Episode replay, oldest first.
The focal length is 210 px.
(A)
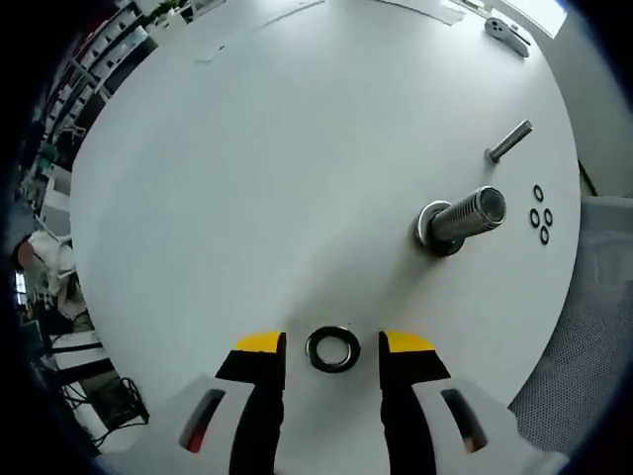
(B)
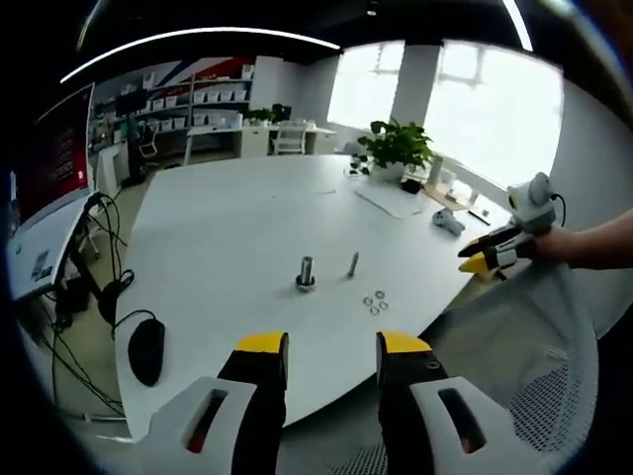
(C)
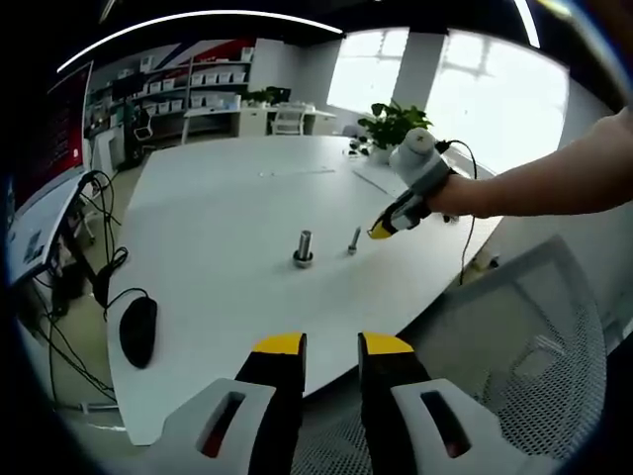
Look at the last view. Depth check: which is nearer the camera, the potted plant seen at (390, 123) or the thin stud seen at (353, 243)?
thin stud
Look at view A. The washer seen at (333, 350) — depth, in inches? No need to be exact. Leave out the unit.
5
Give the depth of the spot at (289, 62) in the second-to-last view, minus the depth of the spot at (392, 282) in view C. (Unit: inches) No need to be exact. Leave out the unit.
150
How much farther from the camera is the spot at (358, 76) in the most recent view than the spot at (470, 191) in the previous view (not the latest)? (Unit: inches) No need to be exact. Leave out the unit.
69
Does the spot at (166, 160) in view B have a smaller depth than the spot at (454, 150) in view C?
nope
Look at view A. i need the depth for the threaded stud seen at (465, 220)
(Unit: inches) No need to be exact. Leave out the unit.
3
